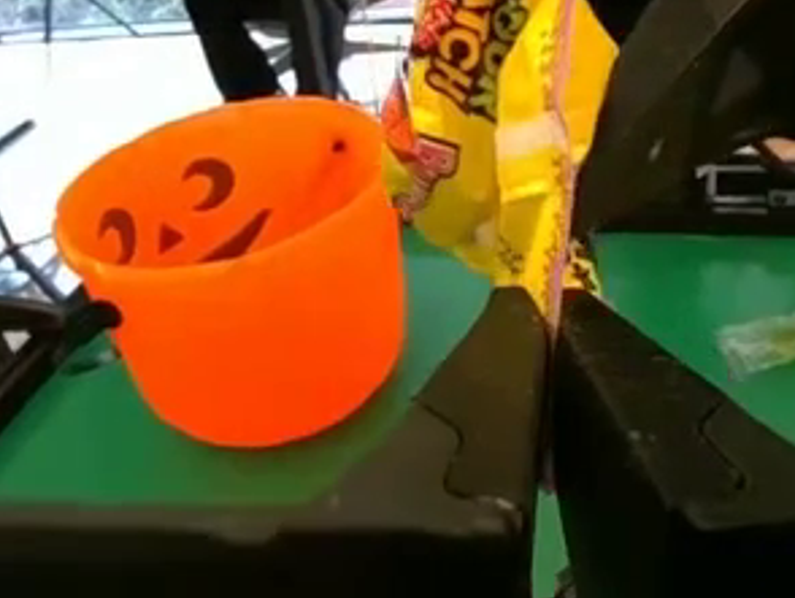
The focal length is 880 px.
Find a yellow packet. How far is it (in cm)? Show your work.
Position in the image: (498, 85)
Edge pixels: (410, 47), (609, 66)
Span in the image = √((609 - 410)² + (66 - 47)²) = 200 px
Real span ≈ 2.6 cm
Distance = focal length × real span / span in the image = 880 × 2.6 / 200 = 11.4 cm
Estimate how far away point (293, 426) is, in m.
0.436
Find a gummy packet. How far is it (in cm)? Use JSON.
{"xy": [763, 342], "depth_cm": 46.9}
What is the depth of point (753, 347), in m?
0.468
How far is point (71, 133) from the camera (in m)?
2.905
